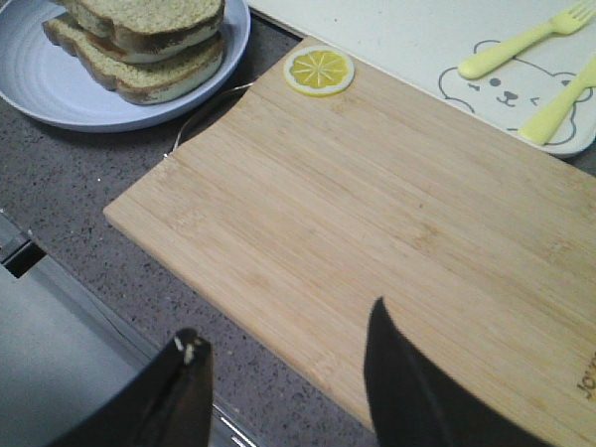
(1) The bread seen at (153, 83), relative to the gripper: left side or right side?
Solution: Looks like left.
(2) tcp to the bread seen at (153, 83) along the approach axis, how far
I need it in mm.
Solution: 315mm more.
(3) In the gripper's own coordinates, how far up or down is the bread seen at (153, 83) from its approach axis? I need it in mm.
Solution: Move 40mm up.
